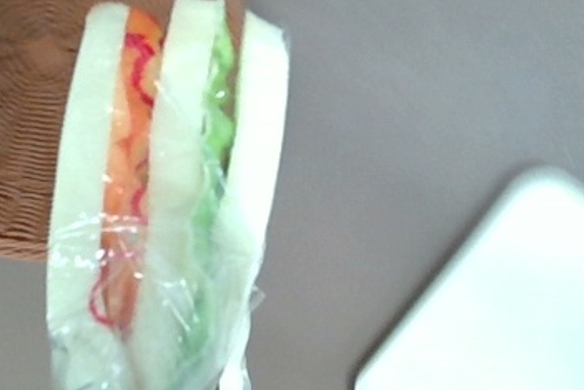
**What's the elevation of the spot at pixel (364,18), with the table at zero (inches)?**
0.0 inches.

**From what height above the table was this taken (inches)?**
19.6 inches.

